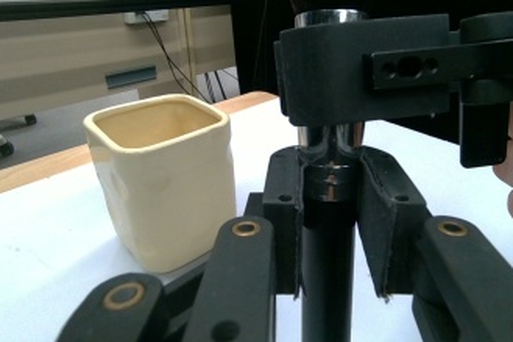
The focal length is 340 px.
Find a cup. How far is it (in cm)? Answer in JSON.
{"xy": [191, 160], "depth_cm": 22.0}
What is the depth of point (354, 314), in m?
0.23
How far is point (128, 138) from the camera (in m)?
0.27
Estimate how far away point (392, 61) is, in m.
0.06
